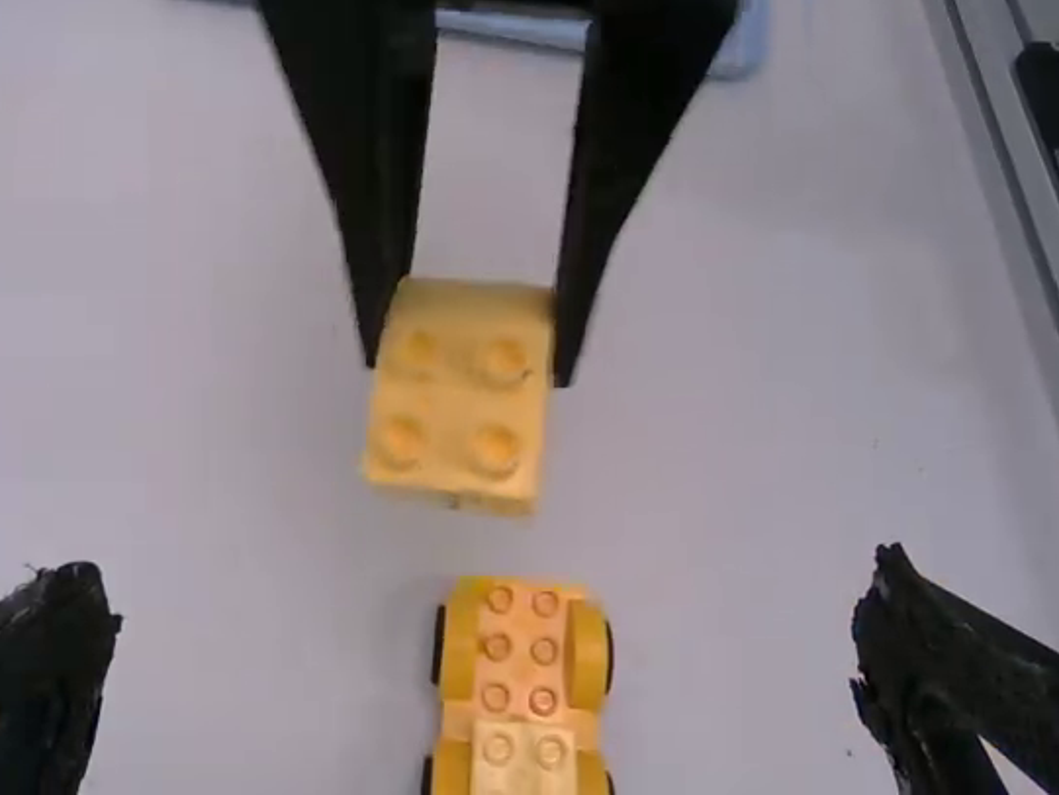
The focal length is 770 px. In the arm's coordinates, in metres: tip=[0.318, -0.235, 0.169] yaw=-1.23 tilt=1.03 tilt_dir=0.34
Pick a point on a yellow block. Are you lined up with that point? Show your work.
Yellow block: pixel (462, 374)
Going straight down, the gripper lands at: (477, 736)
Error right in the image ≈ -0.003 m
Error up in the image ≈ 0.048 m
Image right, in the arm's axes = (cos(yaw), sin(yaw)) = (cos(-1.23), sin(-1.23)) = (0.334, -0.942)
Image up, in the arm's axes = (-sin(yaw), cos(yaw)) = (0.942, 0.334)
Move = error right × image right + error up × image up = -0.003 × (0.334, -0.942) + 0.048 × (0.942, 0.334) = (0.044, 0.019) m
Target = tip + move = (0.318, -0.235) + (0.044, 0.019) = (0.362, -0.216) m
Length of the move = √(0.044² + 0.019²) = 0.048 m
Lined up (within 0.02 m)? 0.048 ≥ 0.02, so no
